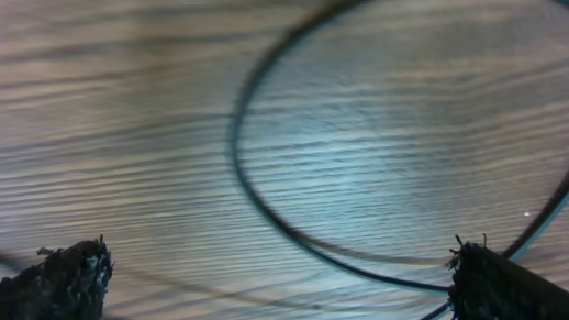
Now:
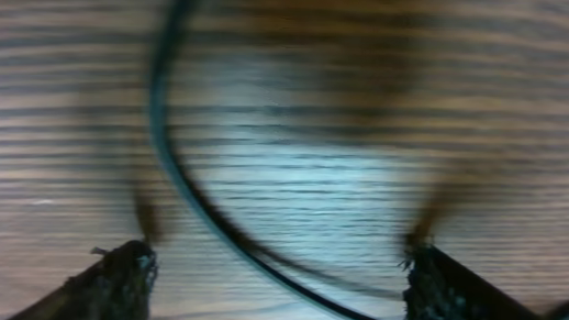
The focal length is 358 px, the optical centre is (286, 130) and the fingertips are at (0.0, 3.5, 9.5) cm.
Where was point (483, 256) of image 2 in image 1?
[439, 224]
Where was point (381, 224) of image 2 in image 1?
[371, 208]
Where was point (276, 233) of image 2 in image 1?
[305, 221]
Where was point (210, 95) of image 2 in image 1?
[262, 141]
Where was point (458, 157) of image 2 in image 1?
[407, 161]
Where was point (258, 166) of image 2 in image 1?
[291, 179]
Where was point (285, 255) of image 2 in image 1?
[313, 236]
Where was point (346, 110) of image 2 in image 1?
[339, 141]
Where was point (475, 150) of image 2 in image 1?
[416, 156]
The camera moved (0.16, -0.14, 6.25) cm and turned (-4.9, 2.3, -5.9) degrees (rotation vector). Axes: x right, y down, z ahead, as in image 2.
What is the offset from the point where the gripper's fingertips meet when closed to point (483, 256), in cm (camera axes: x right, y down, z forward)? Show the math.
Same point in image 1: (439, 224)
Lens distortion: small
With the camera's turn undone = (439, 224) rotated by (4.9, -2.3, 5.9) degrees = (411, 205)
Parallax in x = 411 - 483 = -72 px
Pixels from centre = 411 - 286 = 125 px
Depth = (focal length * move right - pixels from centre * move ahead) / parallax = (358 * 0.16 - 125 * 6.25) / (-72) = (57.28 - 781.25) / (-72) = -723.97 / (-72) = 10.1 cm
Right of the camera = (x - centre x) * depth / focal length = (483 - 286) * 10.1 / 358 = 5.6 cm
Down from the camera = (y - centre y) * depth / focal length = (256 - 130) * 10.1 / 358 = 3.6 cm
Offset = (right, down, depth) - fingertips = (5.6, 3.6, 10.1) - (0.0, 3.5, 9.5) = (5.6, 0.1, 0.6) cm
Between the fingers? no
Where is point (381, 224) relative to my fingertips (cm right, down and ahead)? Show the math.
Same point in image 1: (371, 208)
Lens distortion: small
With the camera's turn undone = (371, 208) rotated by (4.9, -2.3, 5.9) degrees = (348, 183)
Parallax in y = 183 - 224 = -41 px
Pixels from centre = 183 - 130 = 53 px
Depth = (focal length * move down - pixels from centre * move ahead) / parallax = (358 * (-0.14) - 53 * 6.25) / (-41) = (-50.12 - 331.25) / (-41) = -381.37 / (-41) = 9.3 cm
Right of the camera = (x - centre x) * depth / focal length = (381 - 286) * 9.3 / 358 = 2.5 cm
Down from the camera = (y - centre y) * depth / focal length = (224 - 130) * 9.3 / 358 = 2.4 cm
Offset = (right, down, depth) - fingertips = (2.5, 2.4, 9.3) - (0.0, 3.5, 9.5) = (2.5, -1.1, -0.2) cm
Between the fingers? maybe
